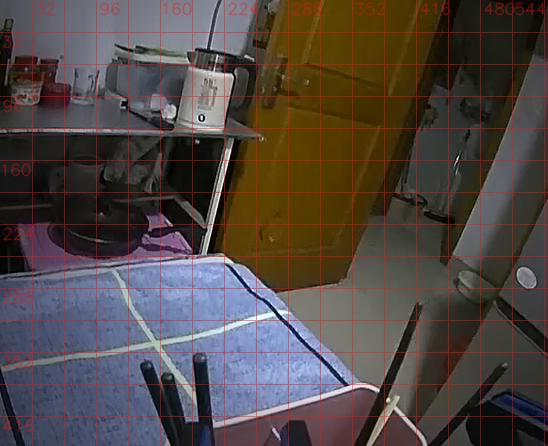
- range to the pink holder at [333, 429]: 0.27m
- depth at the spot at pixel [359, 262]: 2.59m
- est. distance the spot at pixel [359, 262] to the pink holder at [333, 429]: 2.36m
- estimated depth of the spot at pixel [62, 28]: 1.30m
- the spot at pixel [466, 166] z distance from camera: 3.91m
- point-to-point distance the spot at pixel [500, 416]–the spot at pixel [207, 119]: 1.24m
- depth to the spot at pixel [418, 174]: 3.74m
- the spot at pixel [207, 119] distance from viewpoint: 1.29m
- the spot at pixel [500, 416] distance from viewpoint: 0.14m
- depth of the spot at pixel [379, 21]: 1.61m
